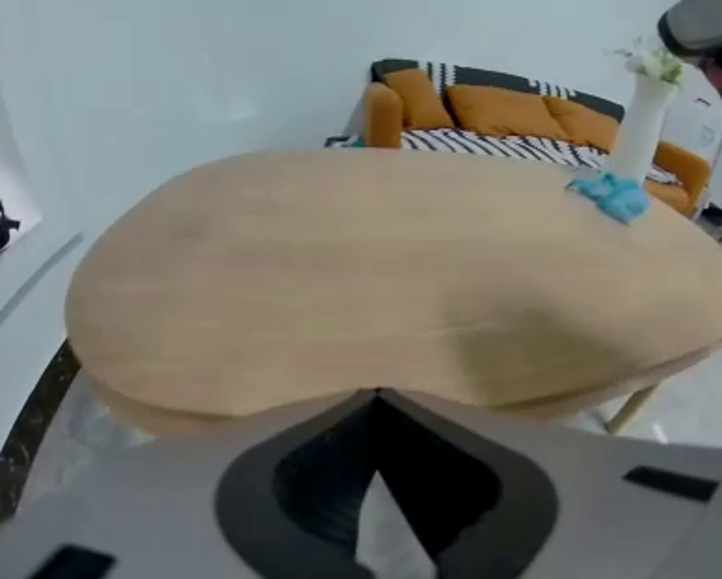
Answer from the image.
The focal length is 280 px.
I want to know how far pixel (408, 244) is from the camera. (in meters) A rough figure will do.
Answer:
0.27
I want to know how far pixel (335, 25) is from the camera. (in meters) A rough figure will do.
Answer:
0.95
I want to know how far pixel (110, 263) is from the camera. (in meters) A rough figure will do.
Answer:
0.24
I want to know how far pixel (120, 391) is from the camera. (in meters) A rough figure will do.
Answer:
0.15
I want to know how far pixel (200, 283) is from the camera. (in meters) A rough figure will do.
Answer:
0.22
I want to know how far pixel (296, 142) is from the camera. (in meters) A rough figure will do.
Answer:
1.33
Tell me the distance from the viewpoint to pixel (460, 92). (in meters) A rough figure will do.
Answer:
1.03
